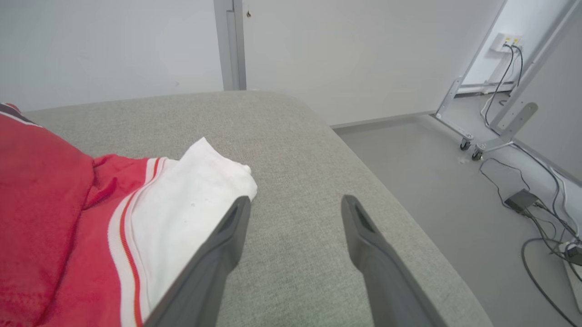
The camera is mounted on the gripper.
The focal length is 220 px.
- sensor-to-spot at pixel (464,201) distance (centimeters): 72
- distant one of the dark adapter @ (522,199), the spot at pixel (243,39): dark adapter @ (522,199)
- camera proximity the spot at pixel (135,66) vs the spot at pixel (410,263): spot at pixel (410,263)
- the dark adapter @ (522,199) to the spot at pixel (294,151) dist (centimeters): 92
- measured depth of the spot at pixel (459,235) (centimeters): 63
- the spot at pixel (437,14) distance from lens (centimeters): 70
